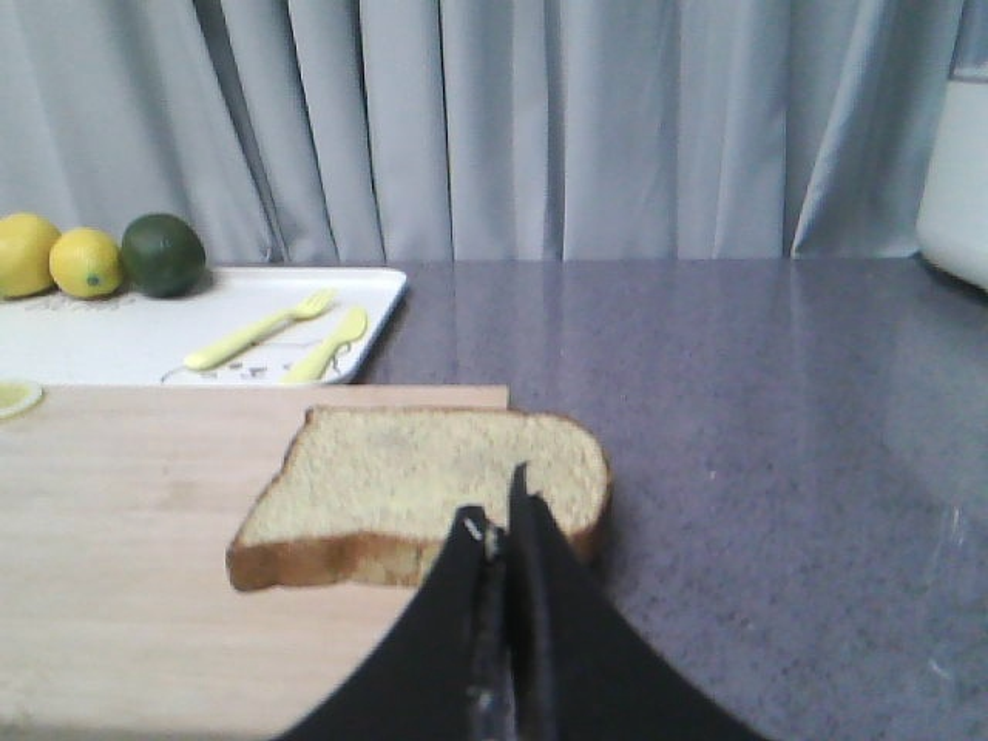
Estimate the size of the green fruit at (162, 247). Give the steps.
Real size ~ 7.2 cm
Edges: (162, 213), (162, 297)
Apparent size = 297 - 213 = 84 px
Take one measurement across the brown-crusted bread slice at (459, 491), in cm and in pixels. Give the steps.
Real size ~ 14.0 cm
Edges: (259, 499), (609, 486)
Apparent size = sqrt((609 - 259)**2 + (499 - 486)**2) = 350 px
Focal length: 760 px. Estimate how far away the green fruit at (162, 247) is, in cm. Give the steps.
Depth = focal length * real size / apparent size = 760 * 7.2 / 84 = 65.1 cm
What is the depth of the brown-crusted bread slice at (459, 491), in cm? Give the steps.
Depth = focal length * real size / apparent size = 760 * 14.0 / 350 = 30.4 cm
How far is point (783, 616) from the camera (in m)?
0.28
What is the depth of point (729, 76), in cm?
68.1
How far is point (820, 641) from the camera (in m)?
0.27
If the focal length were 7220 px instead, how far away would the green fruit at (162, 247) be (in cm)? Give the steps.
Depth = focal length * real size / apparent size = 7220 * 7.2 / 84 = 618.9 cm
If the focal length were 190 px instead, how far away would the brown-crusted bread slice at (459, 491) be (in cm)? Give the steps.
Depth = focal length * real size / apparent size = 190 * 14.0 / 350 = 7.6 cm
